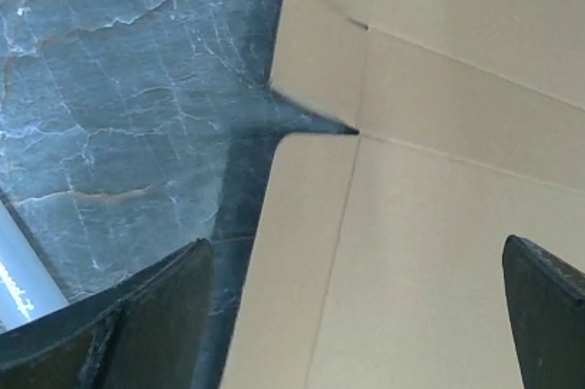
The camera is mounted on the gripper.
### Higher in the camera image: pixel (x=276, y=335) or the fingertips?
the fingertips

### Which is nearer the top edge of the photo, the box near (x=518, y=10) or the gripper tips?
the box near (x=518, y=10)

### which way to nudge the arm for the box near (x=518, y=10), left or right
right

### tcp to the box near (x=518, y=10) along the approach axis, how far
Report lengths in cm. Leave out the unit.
23.0

